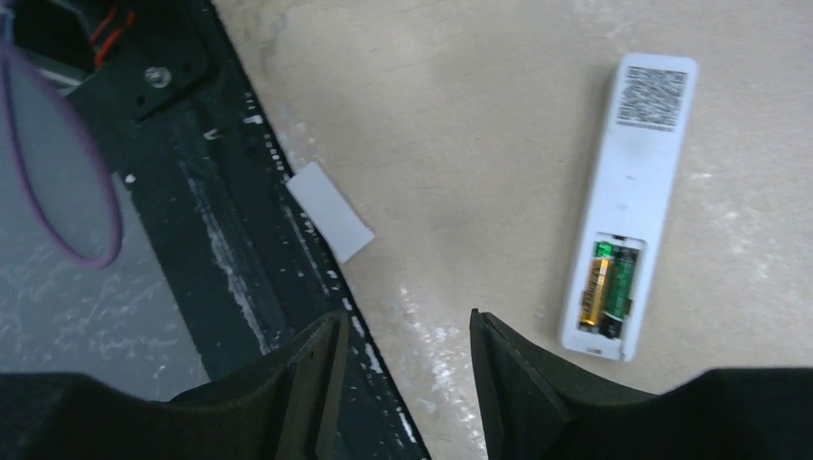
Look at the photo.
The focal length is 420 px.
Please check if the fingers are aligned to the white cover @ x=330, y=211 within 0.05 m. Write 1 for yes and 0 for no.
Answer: 0
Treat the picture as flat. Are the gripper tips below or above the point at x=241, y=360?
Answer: above
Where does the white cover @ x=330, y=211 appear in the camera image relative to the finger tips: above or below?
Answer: above
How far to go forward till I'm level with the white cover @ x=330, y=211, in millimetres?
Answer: 102
